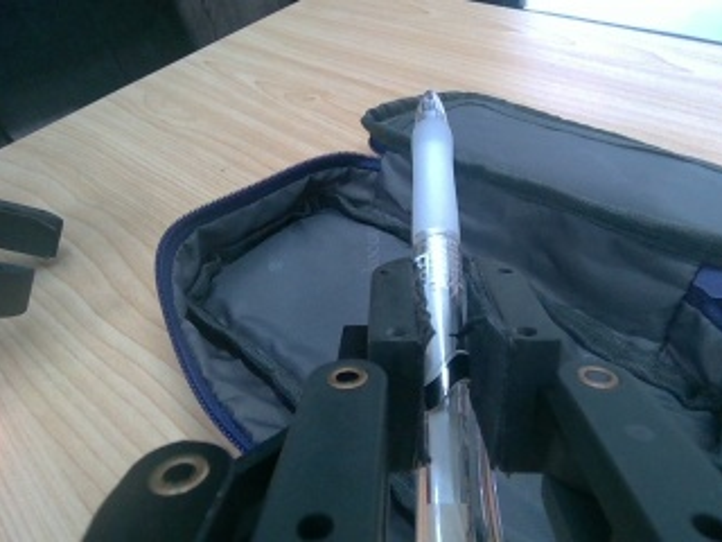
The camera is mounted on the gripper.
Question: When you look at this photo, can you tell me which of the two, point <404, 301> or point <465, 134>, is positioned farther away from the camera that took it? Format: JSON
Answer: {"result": "point <465, 134>"}

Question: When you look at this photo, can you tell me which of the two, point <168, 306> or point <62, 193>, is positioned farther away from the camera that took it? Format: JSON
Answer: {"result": "point <62, 193>"}

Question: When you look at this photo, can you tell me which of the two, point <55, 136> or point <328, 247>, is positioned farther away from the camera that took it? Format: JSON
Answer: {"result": "point <55, 136>"}

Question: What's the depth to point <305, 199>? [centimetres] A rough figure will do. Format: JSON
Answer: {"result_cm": 26}

